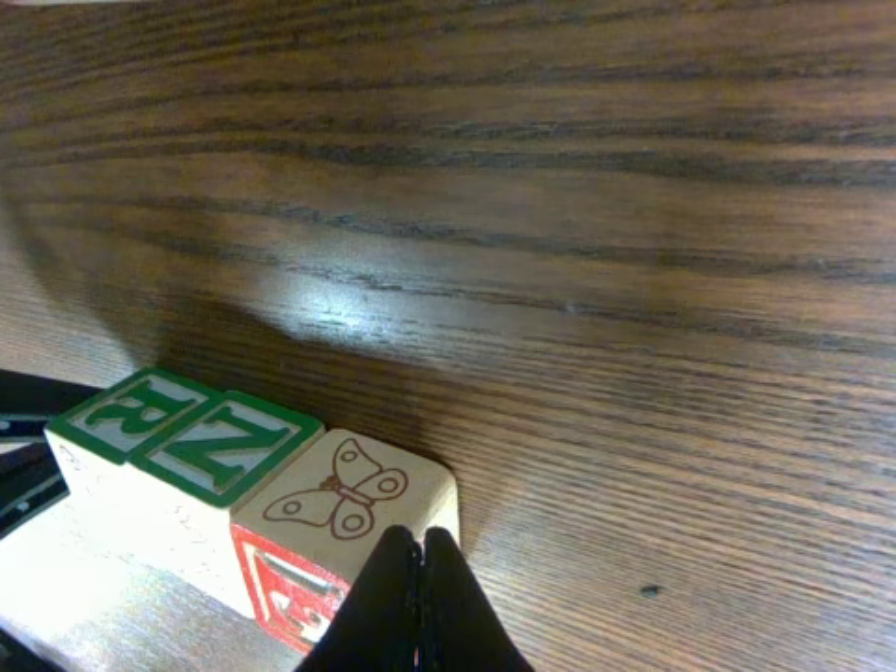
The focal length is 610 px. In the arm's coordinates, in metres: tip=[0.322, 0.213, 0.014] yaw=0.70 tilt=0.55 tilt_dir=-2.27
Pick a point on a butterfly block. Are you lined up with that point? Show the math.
Butterfly block: at (357, 486)
Where the gripper would land: (477, 469)
Error right in the image ~ -0.018 m
Error up in the image ~ -0.002 m
Image right, in the arm's axes = (cos(yaw), sin(yaw)) = (cos(0.70), sin(0.70)) = (0.765, 0.644)
Image up, in the arm's axes = (-sin(yaw), cos(yaw)) = (-0.644, 0.765)
Move = error right * image right + error up * image up = -0.018 * (0.765, 0.644) + (-0.002) * (-0.644, 0.765) = (-0.012, -0.013) m
Target = tip + move = (0.322, 0.213) + (-0.012, -0.013) = (0.310, 0.200) m
Length of the move = sqrt((-0.012)**2 + (-0.013)**2) = 0.018 m
Lined up (within 0.02 m)? 0.018 < 0.02, so yes
